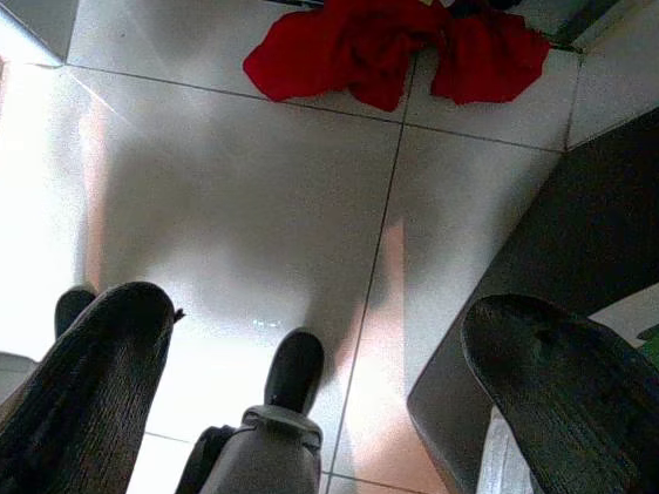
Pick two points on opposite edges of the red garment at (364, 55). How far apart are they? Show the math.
Physical size ≈ 37.6 cm
Edges: (249, 55), (545, 55)
Size in pixels = 545 − 249 = 296 px
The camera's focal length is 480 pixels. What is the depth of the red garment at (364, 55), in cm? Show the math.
Depth = focal length × physical size / size in pixels = 480 × 37.6 / 296 = 61.0 cm
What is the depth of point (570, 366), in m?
0.073
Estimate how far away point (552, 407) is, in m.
0.077
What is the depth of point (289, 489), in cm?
24.4
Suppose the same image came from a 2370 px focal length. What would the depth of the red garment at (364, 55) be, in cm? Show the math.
Depth = focal length × physical size / size in pixels = 2370 × 37.6 / 296 = 301.1 cm
